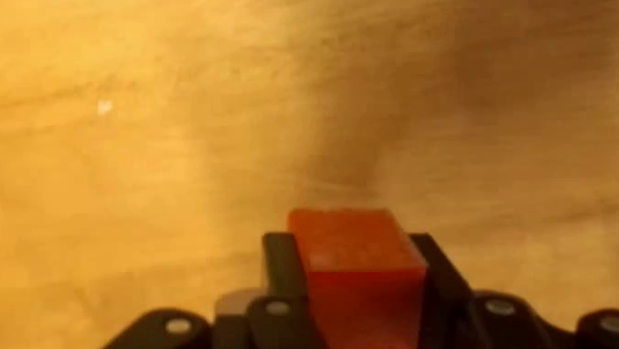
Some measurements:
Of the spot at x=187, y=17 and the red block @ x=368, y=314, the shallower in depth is the red block @ x=368, y=314.
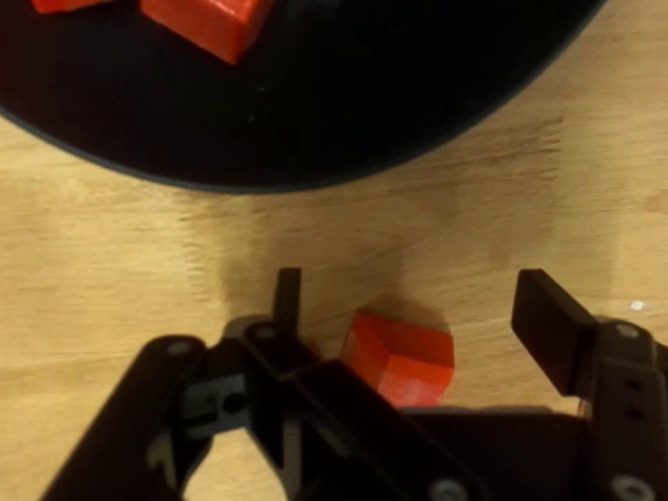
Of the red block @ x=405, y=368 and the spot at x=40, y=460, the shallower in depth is the red block @ x=405, y=368.
